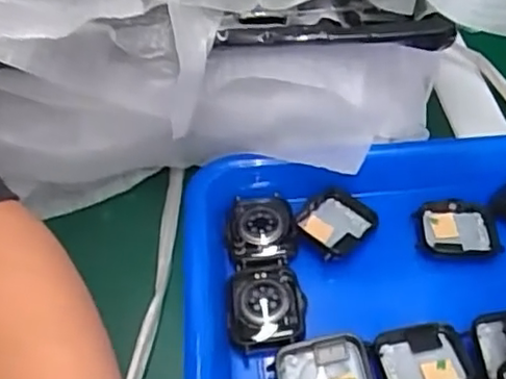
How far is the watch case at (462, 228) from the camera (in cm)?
37.5
